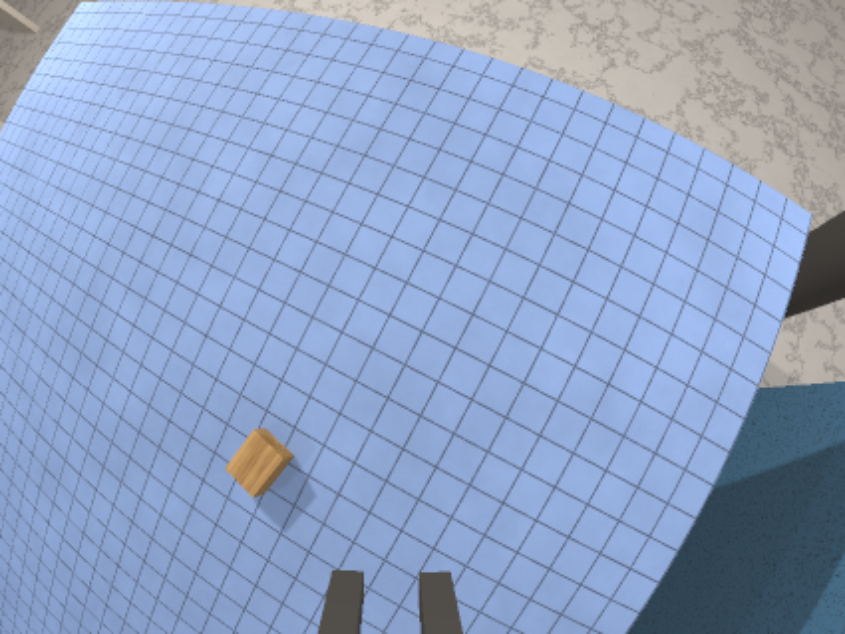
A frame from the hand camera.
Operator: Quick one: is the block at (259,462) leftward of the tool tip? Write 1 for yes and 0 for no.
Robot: 1
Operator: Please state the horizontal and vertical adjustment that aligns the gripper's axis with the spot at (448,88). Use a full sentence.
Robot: The sideways and vertical offset from the gripper's axis to the spot at (448,88) is 0.038 meters to the right and 0.232 meters up.
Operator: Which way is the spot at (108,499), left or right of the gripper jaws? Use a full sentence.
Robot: Relative to the gripper, the spot at (108,499) is on the left.
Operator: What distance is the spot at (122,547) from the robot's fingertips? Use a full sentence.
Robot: The straight-line distance between the gripper tips and the spot at (122,547) is 0.320 meters.
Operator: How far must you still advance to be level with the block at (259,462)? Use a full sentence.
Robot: Along the tool axis, the block at (259,462) sits beyond the tool tip by 0.174 meters.
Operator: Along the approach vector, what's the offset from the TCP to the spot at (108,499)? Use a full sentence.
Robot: Measured along the approach axis, the fingertips are short of the spot at (108,499) by 0.215 meters.
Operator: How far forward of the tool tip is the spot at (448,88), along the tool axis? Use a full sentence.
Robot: The remaining forward travel before the fingers are even with the spot at (448,88) is 0.214 meters.
